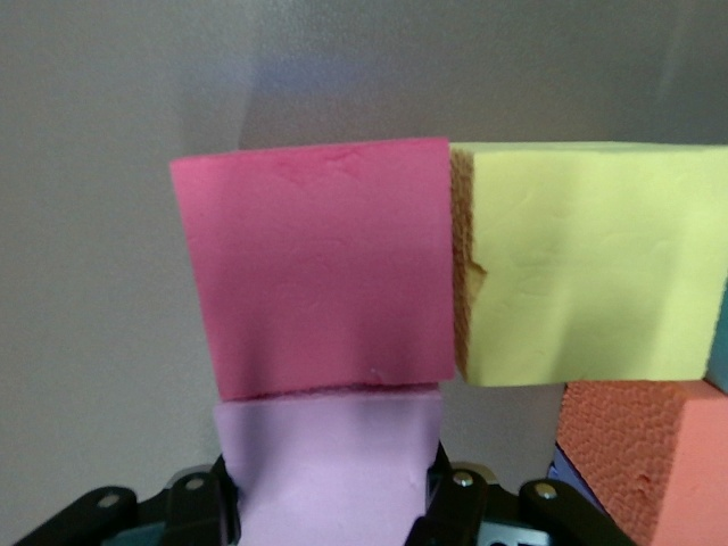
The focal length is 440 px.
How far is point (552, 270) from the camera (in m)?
0.10
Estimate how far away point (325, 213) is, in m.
0.10
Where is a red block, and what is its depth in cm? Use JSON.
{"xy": [316, 267], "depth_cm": 9.8}
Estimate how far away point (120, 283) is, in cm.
16.1
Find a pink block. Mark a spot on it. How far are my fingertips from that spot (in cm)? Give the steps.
Where the fingertips would meet: at (337, 435), depth: about 16.4 cm
Pink block: at (328, 465), depth: about 11.7 cm
Ahead = object depth - fingertip depth = 11.7 - 16.4 = -4.7 cm
Right of the fingertips: about 0.0 cm
Down from the fingertips: about -0.9 cm
Total distance = sqrt(ahead^2 + right^2 + down^2) = sqrt((-4.7)^2 + 0.0^2 + (-0.9)^2) = 4.8 cm
